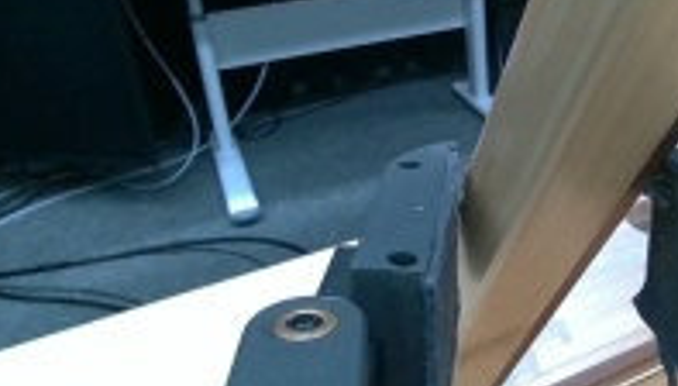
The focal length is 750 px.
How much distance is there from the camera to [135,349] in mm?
443

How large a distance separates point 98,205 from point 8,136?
28.4 cm

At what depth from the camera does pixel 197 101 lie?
83.39 inches

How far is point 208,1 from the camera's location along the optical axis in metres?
1.935

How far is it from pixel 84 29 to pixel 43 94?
0.725 ft

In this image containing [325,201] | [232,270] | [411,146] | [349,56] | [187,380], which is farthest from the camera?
[349,56]

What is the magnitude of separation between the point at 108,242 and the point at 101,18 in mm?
499

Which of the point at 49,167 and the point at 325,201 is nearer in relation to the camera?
the point at 325,201

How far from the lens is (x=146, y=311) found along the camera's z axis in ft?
1.543

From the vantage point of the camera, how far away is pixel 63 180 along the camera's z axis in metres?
2.100

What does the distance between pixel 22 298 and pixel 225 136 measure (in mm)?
575

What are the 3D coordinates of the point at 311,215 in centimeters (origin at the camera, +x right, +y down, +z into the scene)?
(-5.6, 5.1, 179.0)

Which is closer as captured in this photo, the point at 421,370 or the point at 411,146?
the point at 421,370

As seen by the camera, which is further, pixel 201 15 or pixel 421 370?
pixel 201 15

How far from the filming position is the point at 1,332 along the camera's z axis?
5.126 ft

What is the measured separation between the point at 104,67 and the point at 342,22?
59.6 cm

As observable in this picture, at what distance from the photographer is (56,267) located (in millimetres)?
1741

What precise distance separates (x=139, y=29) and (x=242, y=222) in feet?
1.857

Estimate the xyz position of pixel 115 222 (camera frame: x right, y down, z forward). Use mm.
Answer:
(-507, 67, 1889)

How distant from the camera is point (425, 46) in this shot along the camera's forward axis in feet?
8.065

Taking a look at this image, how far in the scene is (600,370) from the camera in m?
0.247

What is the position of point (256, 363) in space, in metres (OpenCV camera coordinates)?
(-0.007, 0.015, 0.068)

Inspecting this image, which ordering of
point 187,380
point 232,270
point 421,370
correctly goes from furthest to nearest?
point 232,270
point 187,380
point 421,370
